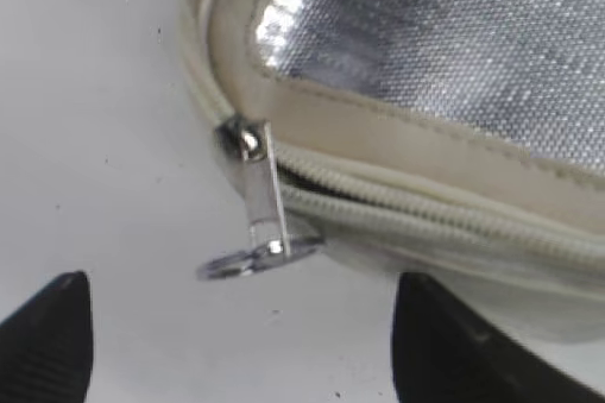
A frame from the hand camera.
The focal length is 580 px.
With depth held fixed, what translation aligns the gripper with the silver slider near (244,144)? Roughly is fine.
0.00 meters to the right / 0.03 meters up
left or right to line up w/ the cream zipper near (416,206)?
right
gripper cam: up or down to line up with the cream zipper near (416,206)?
up
